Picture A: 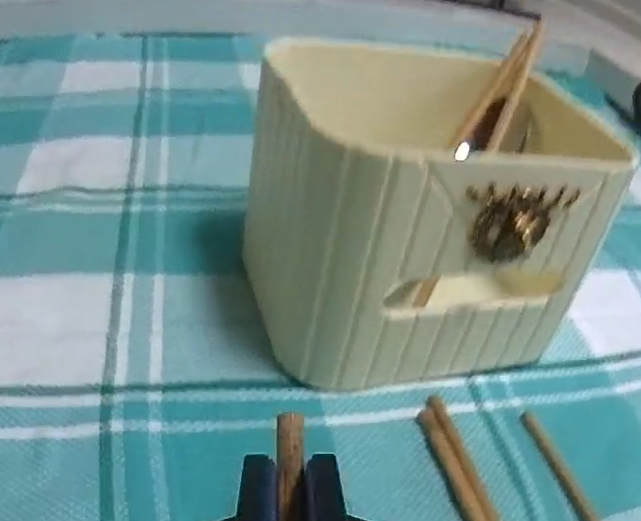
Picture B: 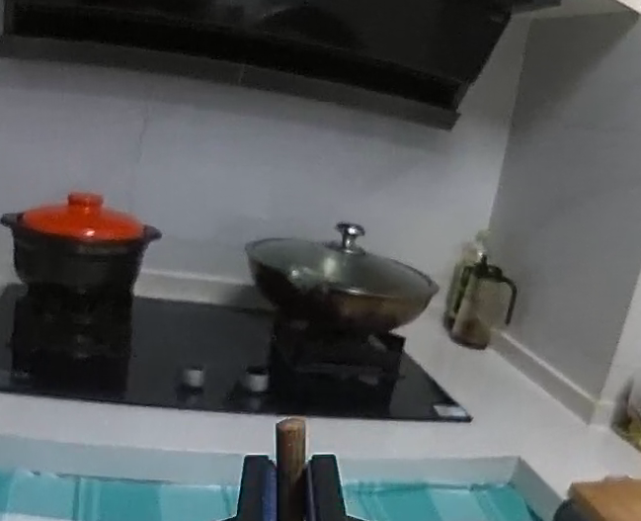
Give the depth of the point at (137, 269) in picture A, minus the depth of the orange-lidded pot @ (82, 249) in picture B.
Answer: -47.4 centimeters
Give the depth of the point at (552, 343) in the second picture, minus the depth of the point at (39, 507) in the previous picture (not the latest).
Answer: 88.9 centimeters
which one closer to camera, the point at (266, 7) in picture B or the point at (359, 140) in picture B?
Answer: the point at (266, 7) in picture B
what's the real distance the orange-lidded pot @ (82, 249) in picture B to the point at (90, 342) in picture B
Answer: ~13.9 centimeters
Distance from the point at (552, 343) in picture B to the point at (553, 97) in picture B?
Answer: ~50.0 centimeters
